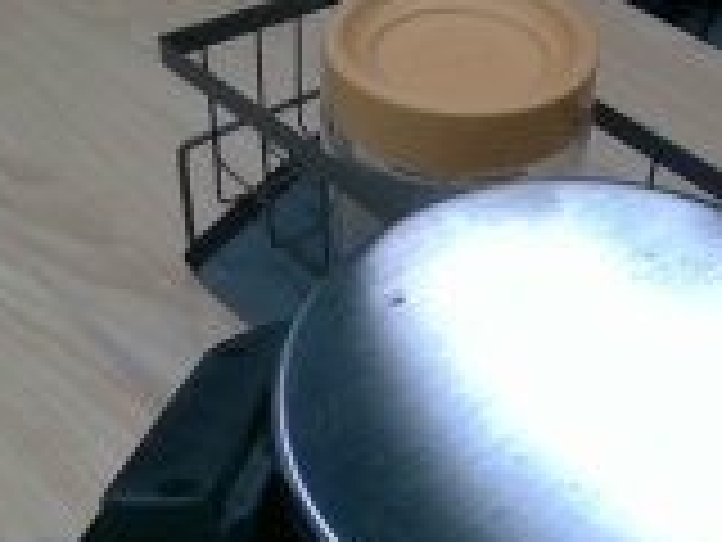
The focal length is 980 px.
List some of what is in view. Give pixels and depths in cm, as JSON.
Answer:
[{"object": "shiny steel lid", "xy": [588, 372], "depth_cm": 7.2}]

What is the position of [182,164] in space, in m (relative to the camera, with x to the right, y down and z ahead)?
(-0.064, -0.039, 0.375)

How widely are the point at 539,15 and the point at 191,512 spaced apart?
0.257 metres

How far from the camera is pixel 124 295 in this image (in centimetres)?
39.3

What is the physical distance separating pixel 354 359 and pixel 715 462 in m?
0.027

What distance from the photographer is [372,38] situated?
11.35 inches

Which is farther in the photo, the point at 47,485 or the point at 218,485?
the point at 47,485

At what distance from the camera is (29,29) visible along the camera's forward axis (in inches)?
21.23

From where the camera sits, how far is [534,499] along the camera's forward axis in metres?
0.065

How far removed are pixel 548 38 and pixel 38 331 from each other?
21.6cm

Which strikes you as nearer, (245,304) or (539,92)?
(539,92)

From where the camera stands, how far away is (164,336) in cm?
37.8

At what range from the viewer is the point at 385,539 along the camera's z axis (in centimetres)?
6.4

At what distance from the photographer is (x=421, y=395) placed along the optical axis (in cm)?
7.2

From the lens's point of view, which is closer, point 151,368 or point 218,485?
point 218,485

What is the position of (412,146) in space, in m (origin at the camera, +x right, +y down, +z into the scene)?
(0.015, -0.033, 0.263)

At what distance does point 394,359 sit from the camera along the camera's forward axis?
7.4cm

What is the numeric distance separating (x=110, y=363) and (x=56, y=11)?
0.266 m
